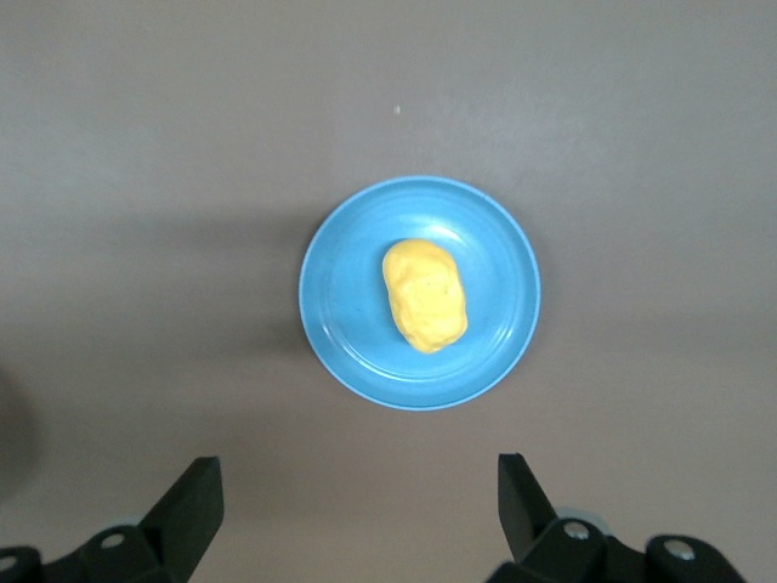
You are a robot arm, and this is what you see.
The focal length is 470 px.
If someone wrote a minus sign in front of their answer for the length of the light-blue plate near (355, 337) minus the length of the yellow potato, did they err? Yes
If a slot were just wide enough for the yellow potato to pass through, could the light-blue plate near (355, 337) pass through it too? No
